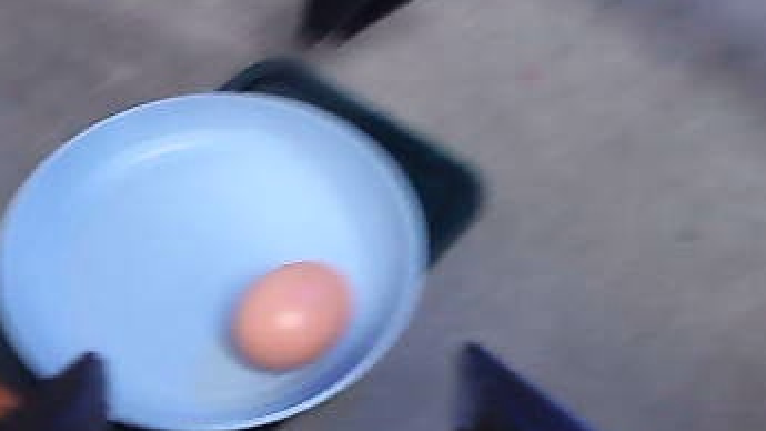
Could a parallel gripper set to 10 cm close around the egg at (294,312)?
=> yes
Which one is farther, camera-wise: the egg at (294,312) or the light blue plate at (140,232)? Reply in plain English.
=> Of the two, the egg at (294,312) and the light blue plate at (140,232), the farther is the light blue plate.
